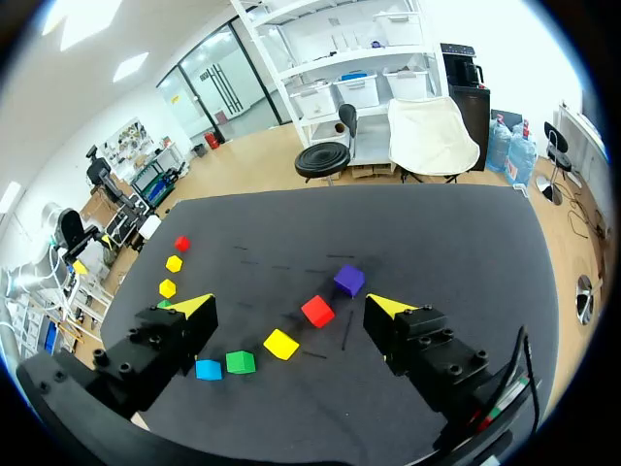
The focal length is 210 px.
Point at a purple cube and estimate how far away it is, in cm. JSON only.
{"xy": [349, 281], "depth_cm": 25.7}
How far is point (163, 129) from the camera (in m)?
3.820
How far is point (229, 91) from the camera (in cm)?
326.7
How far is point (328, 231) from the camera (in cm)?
37.2
